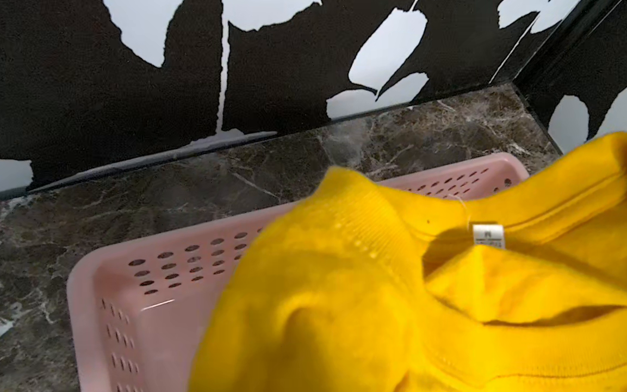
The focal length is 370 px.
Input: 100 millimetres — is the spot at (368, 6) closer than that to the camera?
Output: no
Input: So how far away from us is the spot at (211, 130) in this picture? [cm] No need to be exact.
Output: 35 centimetres
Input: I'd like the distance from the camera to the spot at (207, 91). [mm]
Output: 314 millimetres
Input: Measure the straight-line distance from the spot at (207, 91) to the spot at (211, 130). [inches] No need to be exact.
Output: 2 inches
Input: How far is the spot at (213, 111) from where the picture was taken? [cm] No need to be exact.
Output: 33 centimetres
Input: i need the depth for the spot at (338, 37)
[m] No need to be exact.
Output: 0.32 metres
